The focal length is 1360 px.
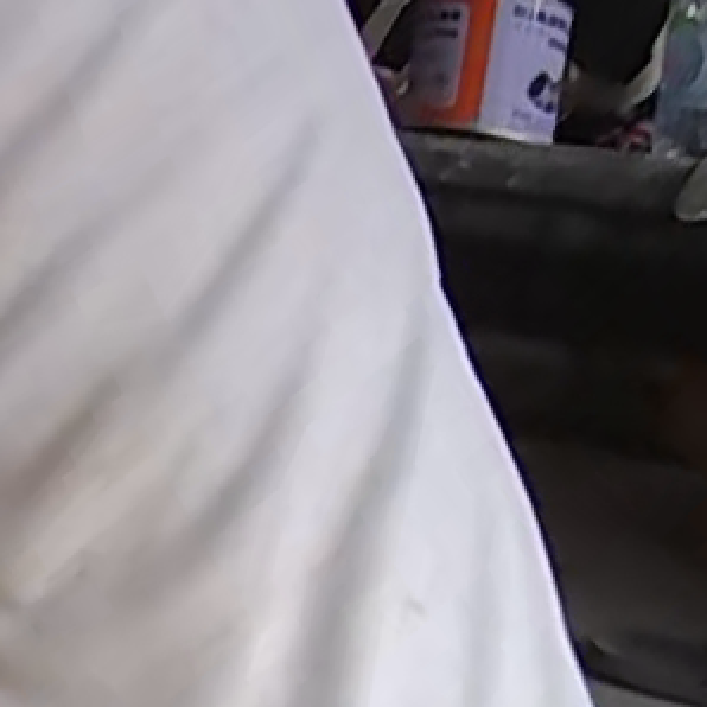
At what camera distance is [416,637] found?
0.570 ft

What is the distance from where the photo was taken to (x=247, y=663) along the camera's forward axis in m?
0.17

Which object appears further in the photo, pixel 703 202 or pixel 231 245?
pixel 703 202

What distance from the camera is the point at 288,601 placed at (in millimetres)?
169

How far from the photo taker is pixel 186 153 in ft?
0.54

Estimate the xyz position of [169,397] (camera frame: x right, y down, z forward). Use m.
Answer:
(-0.022, 0.005, 0.165)

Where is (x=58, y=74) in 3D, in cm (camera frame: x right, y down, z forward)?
(-3.4, -3.2, 16.1)

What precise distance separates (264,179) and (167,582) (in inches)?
2.00

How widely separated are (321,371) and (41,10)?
0.177 ft

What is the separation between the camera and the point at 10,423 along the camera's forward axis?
6.45 inches

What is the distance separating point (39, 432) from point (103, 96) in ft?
0.13

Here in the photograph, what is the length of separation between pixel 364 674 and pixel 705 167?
0.69 meters

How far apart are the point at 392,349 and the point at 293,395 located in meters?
0.02

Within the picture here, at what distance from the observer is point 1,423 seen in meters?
0.16

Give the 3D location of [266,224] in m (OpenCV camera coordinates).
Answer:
(-0.011, -0.016, 0.169)

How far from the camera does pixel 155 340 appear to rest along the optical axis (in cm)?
16.4

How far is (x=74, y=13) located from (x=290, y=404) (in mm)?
53

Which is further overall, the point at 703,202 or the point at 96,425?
the point at 703,202

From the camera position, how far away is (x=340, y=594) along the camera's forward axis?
0.562ft

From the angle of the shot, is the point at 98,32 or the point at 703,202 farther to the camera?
the point at 703,202

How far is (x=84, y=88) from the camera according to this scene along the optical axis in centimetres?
16.1
